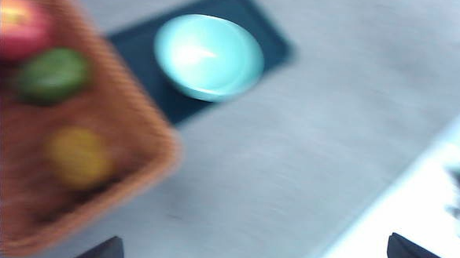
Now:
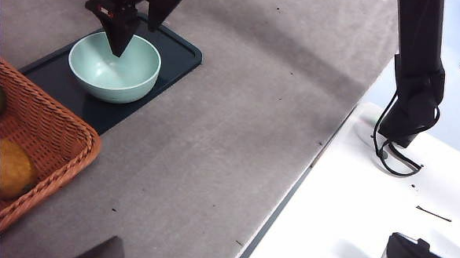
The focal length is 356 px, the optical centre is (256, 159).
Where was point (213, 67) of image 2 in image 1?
[300, 69]
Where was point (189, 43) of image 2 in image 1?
[280, 36]
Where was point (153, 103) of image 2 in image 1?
[232, 102]
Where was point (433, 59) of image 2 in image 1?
out of view
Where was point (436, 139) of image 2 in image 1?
out of view
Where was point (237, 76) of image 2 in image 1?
[322, 86]
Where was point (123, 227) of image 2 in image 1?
[182, 240]
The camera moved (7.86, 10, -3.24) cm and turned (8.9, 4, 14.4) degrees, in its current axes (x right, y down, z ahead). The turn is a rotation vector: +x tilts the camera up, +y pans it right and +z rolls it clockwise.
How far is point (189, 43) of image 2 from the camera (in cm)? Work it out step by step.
In image 1: (280, 36)
Lens distortion: small
Without the rotation = (280, 36) rotated by (-8.9, -4, -14.4) degrees = (232, 96)
Parallax in y = 96 - 43 = 53 px
Pixels from centre = 96 - 159 = -63 px
Depth = (focal length · move down - pixels from centre · move ahead) / parallax = (356 · 10 - (-63) · (-3.24)) / 53 = (3560 - 204.12) / 53 = 3355.88 / 53 = 63.3 cm
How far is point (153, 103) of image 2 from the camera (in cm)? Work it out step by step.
In image 1: (232, 102)
Lens distortion: small
Without the rotation = (232, 102) rotated by (-8.9, -4, -14.4) degrees = (201, 168)
Parallax in y = 168 - 103 = 65 px
Pixels from centre = 168 - 159 = 9 px
Depth = (focal length · move down - pixels from centre · move ahead) / parallax = (356 · 10 - 9 · (-3.24)) / 65 = (3560 - (-29.16)) / 65 = 3589.16 / 65 = 55.2 cm
